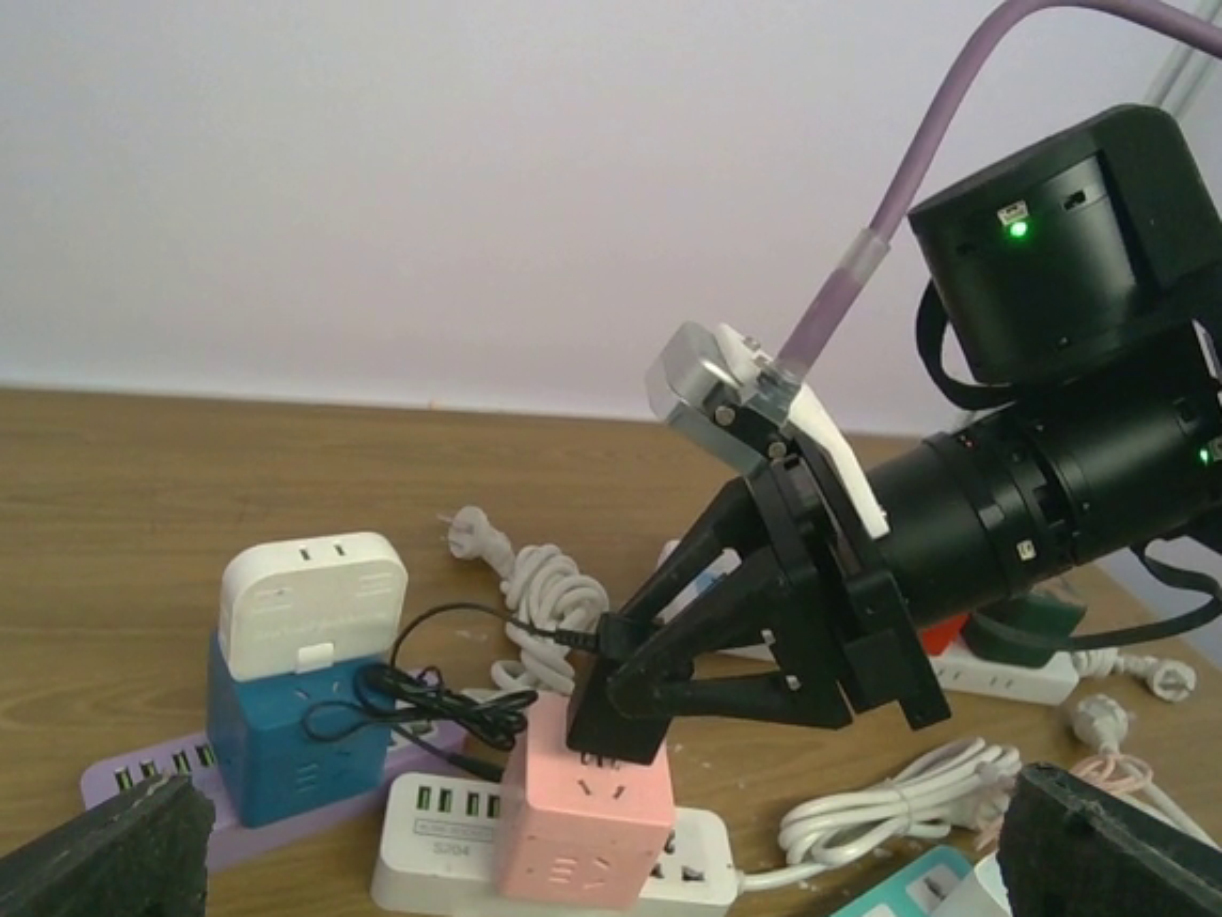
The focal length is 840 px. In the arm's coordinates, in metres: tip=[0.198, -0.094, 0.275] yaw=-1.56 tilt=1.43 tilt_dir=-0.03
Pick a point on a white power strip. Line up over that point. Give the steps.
White power strip: pixel (434, 871)
Where the gripper would land: below the image
Offset right in the image ≈ -0.001 m
Offset up in the image ≈ 0.143 m
Image right, in the arm's axes = (cos(yaw), sin(yaw)) = (cos(-1.56), sin(-1.56)) = (0.011, -1.000)
Image up, in the arm's axes = (-sin(yaw), cos(yaw)) = (1.000, 0.011)
Move = offset right × image right + offset up × image up = -0.001 × (0.011, -1.000) + 0.143 × (1.000, 0.011) = (0.143, 0.003) m
Goal = tip + move = (0.198, -0.094) + (0.143, 0.003) = (0.341, -0.091) m
Distance to move = √(0.143² + 0.003²) = 0.143 m
Lined up already (within 0.02 m)? 0.143 ≥ 0.02, so no
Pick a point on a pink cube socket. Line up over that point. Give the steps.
Pink cube socket: pixel (586, 828)
Where the gripper would land: below the image
Offset right in the image ≈ 0.047 m
Offset up in the image ≈ 0.134 m
Image right, in the arm's axes = (cos(yaw), sin(yaw)) = (cos(-1.56), sin(-1.56)) = (0.011, -1.000)
Image up, in the arm's axes = (-sin(yaw), cos(yaw)) = (1.000, 0.011)
Move = offset right × image right + offset up × image up = 0.047 × (0.011, -1.000) + 0.134 × (1.000, 0.011) = (0.135, -0.046) m
Goal = tip + move = (0.198, -0.094) + (0.135, -0.046) = (0.333, -0.140) m
Distance to move = √(0.135² + (-0.046)²) = 0.143 m
Lined up already (within 0.02 m)? 0.143 ≥ 0.02, so no
